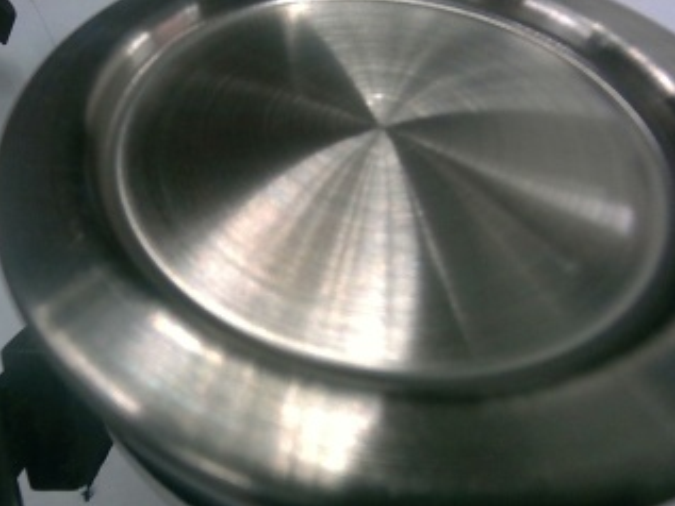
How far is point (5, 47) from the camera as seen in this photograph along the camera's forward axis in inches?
11.46

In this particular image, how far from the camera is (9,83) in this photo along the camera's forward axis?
27.1 cm

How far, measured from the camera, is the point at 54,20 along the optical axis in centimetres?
31.1

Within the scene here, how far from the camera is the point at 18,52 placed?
11.37 inches

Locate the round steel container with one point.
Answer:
[384,211]

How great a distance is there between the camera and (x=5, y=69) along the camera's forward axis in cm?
27.9
